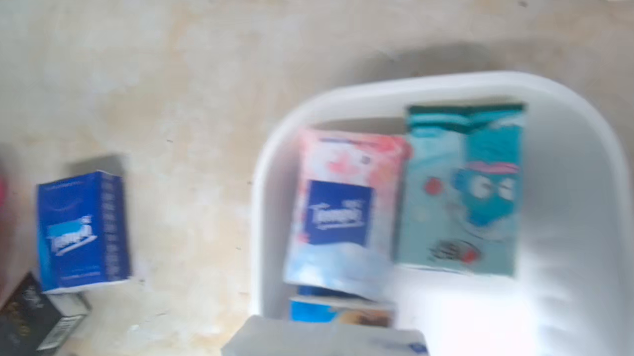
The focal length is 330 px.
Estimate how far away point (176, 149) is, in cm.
25.1
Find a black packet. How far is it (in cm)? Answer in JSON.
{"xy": [35, 322], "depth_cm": 23.6}
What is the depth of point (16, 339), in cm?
23.8
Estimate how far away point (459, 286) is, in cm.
20.5
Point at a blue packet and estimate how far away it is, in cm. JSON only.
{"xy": [81, 211], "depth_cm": 23.0}
